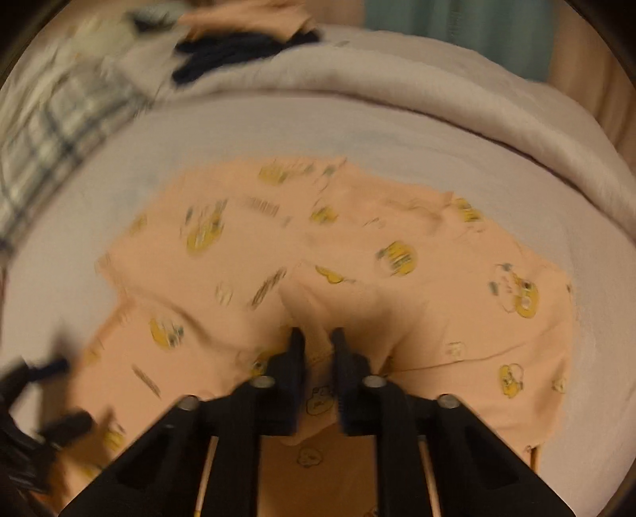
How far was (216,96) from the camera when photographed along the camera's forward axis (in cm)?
35.3

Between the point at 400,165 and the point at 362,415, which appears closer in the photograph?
the point at 362,415

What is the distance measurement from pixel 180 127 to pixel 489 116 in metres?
0.473

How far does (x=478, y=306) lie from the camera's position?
12.3 centimetres

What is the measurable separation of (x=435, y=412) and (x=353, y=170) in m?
0.194

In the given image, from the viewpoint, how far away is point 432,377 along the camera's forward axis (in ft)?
0.354

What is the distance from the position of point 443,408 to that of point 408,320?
0.204 feet

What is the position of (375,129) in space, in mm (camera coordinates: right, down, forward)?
(71, -177, 259)

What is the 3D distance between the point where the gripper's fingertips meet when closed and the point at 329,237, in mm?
67

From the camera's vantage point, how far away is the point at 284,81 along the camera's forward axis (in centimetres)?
32.5

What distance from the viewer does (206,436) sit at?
6.3 cm

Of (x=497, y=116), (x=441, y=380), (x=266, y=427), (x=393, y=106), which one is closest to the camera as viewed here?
(x=266, y=427)

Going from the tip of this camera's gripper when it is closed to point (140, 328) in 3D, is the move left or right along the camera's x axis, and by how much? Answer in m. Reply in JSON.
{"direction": "left", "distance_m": 0.128}

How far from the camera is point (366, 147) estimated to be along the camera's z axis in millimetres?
234

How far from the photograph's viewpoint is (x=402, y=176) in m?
0.200

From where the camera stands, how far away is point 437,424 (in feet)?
0.202

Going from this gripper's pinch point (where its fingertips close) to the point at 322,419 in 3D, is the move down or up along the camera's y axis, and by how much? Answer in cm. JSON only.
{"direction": "down", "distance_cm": 2.9}

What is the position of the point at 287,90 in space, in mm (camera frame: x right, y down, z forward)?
(-54, -321, 342)

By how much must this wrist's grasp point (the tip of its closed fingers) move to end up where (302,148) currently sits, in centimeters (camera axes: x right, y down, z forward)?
(-1.8, -16.9, 10.8)

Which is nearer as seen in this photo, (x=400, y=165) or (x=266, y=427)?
(x=266, y=427)

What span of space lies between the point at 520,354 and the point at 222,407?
15.8 centimetres

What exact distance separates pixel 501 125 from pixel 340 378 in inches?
14.86

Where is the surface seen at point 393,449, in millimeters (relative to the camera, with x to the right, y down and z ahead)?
(20, 46, 50)

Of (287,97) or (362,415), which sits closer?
(362,415)

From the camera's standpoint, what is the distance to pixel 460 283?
0.132 m

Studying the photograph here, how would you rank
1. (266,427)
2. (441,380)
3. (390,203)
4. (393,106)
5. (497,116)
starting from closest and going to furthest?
(266,427) < (441,380) < (390,203) < (497,116) < (393,106)
